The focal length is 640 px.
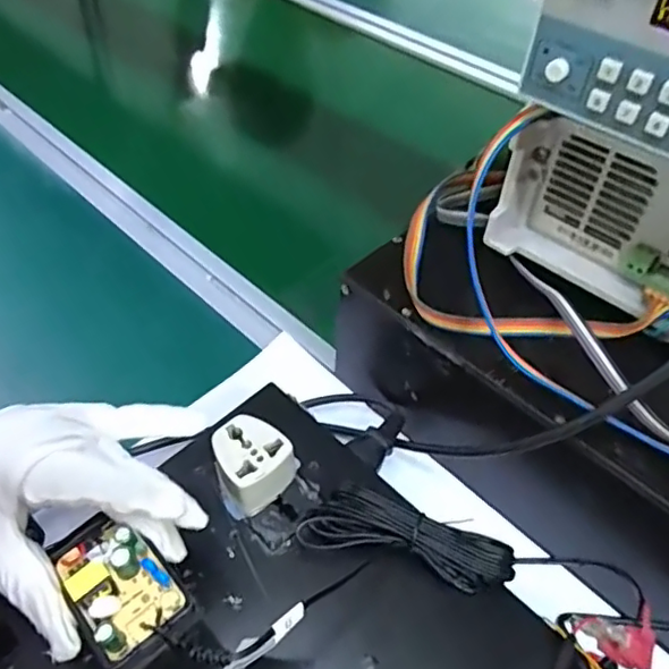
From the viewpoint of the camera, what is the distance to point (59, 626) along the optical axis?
0.813 feet

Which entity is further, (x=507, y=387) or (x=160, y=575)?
(x=507, y=387)

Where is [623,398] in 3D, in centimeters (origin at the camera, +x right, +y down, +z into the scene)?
(12.9, 2.9, 29.6)

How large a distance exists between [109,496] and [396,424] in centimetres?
20.2

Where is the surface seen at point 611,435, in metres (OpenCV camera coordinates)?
(0.133, 0.049, 0.317)

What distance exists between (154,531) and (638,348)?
257mm

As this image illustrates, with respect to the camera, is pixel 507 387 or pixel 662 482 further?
pixel 507 387

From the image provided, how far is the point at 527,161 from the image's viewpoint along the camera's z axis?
1.159 ft

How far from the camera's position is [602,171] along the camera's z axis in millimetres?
334

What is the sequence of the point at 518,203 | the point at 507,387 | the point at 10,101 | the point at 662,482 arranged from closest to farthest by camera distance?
the point at 662,482, the point at 507,387, the point at 518,203, the point at 10,101

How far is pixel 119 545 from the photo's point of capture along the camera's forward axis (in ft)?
0.852

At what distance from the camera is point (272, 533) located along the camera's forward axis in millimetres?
330

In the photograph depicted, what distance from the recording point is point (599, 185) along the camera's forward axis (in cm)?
34.0

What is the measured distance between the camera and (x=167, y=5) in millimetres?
1279

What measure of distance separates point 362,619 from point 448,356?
14.3 cm

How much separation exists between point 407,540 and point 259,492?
8.4cm

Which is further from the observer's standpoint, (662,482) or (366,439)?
(366,439)

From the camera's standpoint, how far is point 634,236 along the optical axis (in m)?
0.342

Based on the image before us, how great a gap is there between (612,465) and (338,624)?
15.4 centimetres

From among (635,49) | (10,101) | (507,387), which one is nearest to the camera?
(635,49)

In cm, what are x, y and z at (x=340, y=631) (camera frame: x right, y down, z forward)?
(0.3, 14.7, 31.8)

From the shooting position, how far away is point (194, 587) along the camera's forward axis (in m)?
0.317

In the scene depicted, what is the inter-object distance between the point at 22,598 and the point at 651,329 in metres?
0.319
